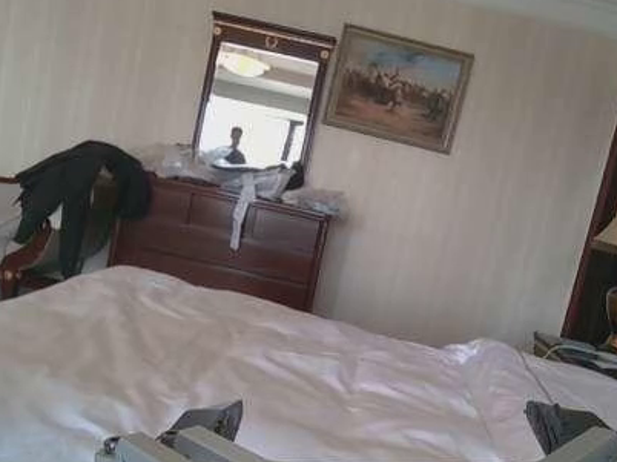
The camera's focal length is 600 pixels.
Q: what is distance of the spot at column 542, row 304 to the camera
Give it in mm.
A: 3693 mm
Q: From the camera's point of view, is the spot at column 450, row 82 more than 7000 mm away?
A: no
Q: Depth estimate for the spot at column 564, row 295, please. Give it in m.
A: 3.676 m
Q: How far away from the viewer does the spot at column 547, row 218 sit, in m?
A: 3.667 m
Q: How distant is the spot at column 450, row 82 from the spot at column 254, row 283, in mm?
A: 1703 mm
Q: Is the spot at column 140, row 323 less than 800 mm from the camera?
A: no
